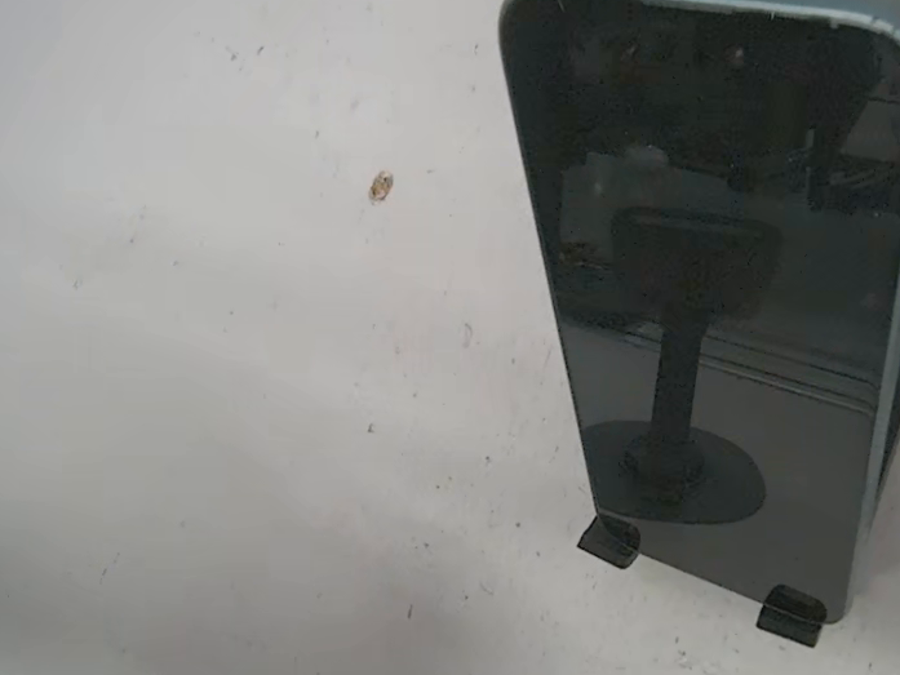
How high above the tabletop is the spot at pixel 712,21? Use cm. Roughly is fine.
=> Approximately 15 centimeters
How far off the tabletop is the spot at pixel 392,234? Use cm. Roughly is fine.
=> Approximately 0 centimeters
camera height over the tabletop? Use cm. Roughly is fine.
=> Approximately 26 centimeters
